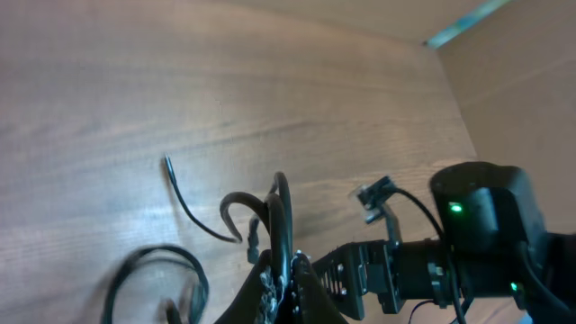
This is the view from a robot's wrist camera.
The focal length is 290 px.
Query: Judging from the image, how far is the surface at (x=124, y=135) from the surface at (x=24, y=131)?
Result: about 10.2 cm
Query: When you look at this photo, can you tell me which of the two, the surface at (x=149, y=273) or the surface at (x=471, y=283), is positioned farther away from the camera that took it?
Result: the surface at (x=149, y=273)
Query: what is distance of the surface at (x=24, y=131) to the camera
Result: about 33.8 cm
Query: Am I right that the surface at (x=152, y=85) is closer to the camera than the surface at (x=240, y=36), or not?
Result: yes
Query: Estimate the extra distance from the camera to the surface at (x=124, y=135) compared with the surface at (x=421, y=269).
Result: about 11.5 cm
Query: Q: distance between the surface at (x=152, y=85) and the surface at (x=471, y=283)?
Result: about 46.2 cm
